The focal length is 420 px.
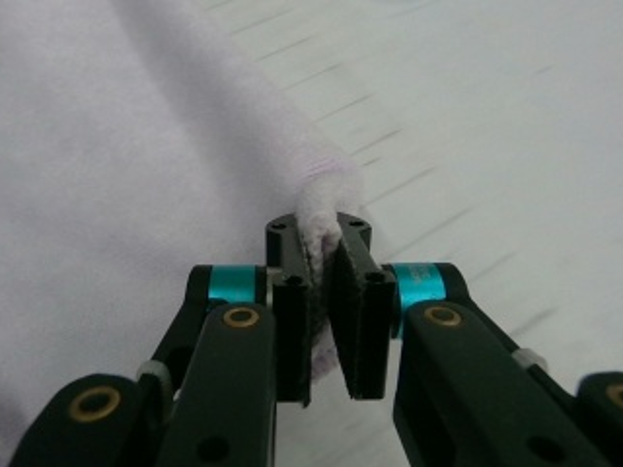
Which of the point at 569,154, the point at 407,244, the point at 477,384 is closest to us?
the point at 477,384

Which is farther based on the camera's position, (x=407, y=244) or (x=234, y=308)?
(x=407, y=244)

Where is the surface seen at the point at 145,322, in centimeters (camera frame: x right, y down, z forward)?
(-4.4, 2.3, 10.8)

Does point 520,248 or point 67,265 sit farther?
point 520,248

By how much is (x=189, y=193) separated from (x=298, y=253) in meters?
0.059

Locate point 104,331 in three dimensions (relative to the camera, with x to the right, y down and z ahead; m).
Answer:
(-0.055, 0.026, 0.106)

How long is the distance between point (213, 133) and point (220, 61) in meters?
0.030

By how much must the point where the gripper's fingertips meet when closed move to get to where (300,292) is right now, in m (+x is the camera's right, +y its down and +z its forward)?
(0.000, 0.003, -0.033)

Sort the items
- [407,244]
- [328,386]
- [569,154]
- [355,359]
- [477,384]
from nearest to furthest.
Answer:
[477,384] → [355,359] → [328,386] → [407,244] → [569,154]

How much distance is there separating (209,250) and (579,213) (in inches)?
4.92

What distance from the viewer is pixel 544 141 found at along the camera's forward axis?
0.539ft

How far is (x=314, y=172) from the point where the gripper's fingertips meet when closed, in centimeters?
3.0

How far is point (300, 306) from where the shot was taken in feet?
0.263

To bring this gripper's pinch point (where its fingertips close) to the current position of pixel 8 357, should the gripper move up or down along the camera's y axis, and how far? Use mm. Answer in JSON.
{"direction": "down", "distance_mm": 23}

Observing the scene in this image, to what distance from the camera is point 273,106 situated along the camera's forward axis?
141 millimetres

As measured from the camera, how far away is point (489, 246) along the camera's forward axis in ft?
0.474

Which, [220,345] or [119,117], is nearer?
[220,345]

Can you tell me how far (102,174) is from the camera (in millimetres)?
137

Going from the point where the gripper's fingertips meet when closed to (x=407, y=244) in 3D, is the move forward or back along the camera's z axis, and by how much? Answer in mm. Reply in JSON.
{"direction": "forward", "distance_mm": 30}

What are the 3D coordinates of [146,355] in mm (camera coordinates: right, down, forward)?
(-41, 31, 102)

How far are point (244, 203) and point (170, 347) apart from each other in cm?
6.8

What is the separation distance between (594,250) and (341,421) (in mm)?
101

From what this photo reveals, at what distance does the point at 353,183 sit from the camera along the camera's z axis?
0.141 m

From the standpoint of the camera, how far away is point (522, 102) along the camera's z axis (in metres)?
0.172

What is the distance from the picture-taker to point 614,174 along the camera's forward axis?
16.0 centimetres

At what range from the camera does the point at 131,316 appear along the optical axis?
109 mm
